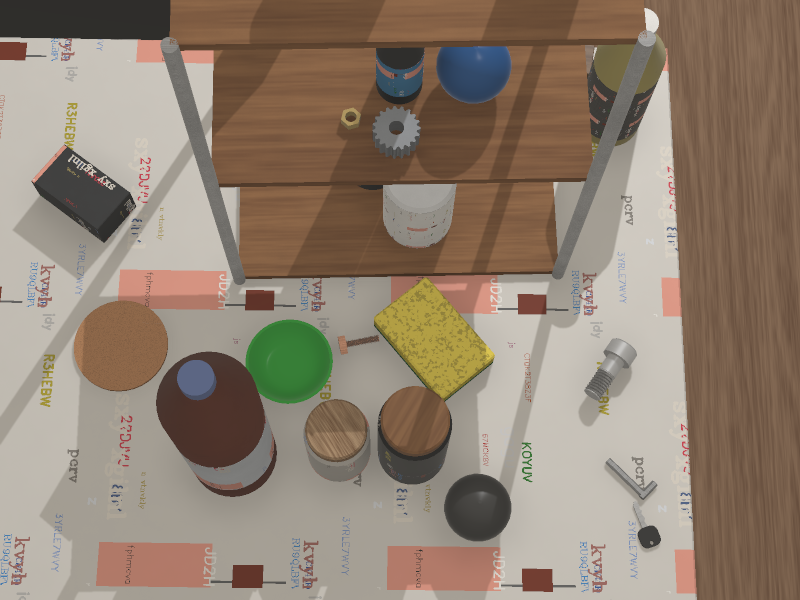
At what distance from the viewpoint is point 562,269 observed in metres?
1.451

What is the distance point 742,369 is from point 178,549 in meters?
1.183

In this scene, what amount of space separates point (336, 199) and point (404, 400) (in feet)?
0.988

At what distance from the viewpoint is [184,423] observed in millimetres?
1165

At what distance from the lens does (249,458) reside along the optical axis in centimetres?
127.5

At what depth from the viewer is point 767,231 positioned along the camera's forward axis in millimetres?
2341

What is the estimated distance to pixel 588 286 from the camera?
1.480m

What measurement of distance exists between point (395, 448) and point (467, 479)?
0.382ft

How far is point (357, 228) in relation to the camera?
1.487 meters

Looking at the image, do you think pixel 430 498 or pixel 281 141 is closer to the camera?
pixel 281 141

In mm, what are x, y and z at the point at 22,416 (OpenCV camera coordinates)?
(-389, 120, 1428)

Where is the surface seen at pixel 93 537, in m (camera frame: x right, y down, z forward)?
(-0.308, 0.238, 1.392)

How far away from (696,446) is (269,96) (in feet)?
3.987

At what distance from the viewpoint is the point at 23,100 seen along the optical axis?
1538 millimetres

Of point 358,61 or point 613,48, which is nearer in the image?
point 358,61

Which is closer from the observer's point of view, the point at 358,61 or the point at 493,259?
the point at 358,61

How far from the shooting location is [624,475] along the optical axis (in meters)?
1.412
